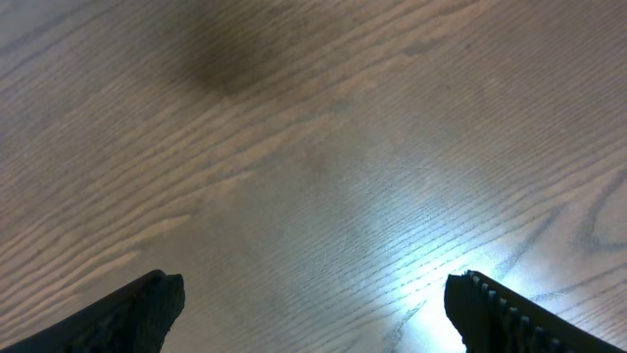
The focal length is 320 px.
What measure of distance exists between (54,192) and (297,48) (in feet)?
0.86

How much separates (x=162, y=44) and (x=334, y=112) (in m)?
0.17

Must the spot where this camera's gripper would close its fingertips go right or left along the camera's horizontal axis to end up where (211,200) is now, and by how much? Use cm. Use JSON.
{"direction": "left", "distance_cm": 9.5}

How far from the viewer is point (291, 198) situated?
0.946 feet

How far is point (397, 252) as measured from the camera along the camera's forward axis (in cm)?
28.9

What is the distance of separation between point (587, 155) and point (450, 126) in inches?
4.86

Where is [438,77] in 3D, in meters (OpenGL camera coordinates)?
(0.106, 0.086, -0.276)

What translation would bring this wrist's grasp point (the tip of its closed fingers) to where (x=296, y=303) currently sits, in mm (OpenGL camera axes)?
(-17, -84, -201)

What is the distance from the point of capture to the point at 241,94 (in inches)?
11.11

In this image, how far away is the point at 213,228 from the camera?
29.3 cm

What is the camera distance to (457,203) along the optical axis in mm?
284

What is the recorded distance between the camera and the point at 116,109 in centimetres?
28.7

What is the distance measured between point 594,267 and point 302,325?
0.27m

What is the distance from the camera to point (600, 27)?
0.27 meters

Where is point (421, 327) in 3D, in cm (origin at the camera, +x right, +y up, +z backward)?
(9.8, -13.9, -29.4)

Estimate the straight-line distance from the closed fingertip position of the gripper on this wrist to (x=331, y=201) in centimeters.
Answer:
19.3

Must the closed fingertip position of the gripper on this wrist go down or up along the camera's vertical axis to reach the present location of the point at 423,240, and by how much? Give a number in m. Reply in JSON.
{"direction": "down", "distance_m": 0.024}

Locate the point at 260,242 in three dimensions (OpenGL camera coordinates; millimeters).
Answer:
(-51, -60, -293)

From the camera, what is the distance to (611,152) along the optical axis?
0.28 m

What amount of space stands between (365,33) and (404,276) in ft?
0.72

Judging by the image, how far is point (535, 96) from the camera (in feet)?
0.90

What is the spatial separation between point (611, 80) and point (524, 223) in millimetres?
141
